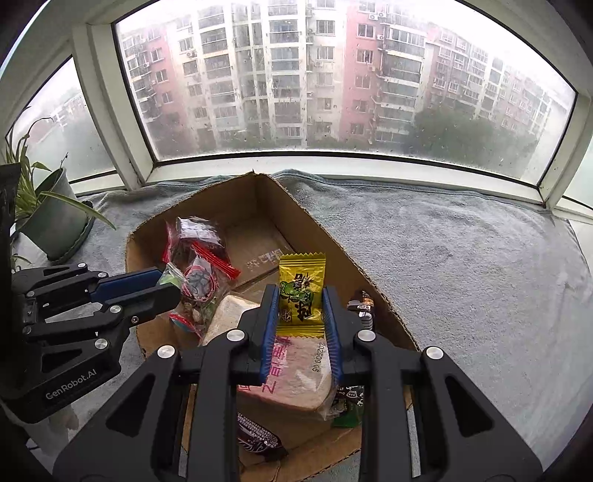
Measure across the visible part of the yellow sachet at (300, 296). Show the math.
Physical size ≈ 4.5 cm
Endpoints: (300, 336), (302, 253)
Size in the image = √((302 − 300)² + (336 − 253)²) = 83 px
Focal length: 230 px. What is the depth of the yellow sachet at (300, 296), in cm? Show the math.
Depth = focal length × physical size ÷ size in the image = 230 × 4.5 ÷ 83 = 12.5 cm
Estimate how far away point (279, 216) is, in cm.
24.9
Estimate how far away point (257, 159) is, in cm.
33.0
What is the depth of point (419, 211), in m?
0.282
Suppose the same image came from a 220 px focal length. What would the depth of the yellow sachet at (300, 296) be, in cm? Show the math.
Depth = focal length × physical size ÷ size in the image = 220 × 4.5 ÷ 83 = 11.9 cm
